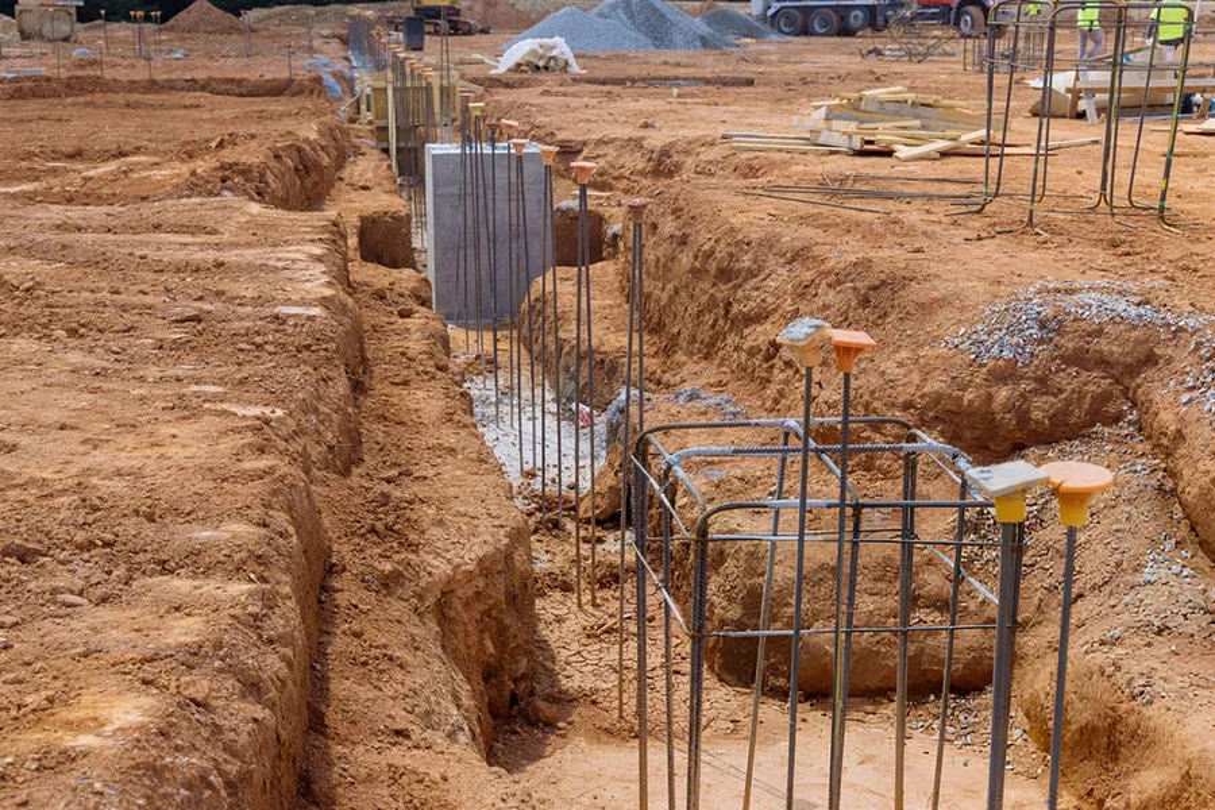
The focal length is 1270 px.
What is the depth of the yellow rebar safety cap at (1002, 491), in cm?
256.1
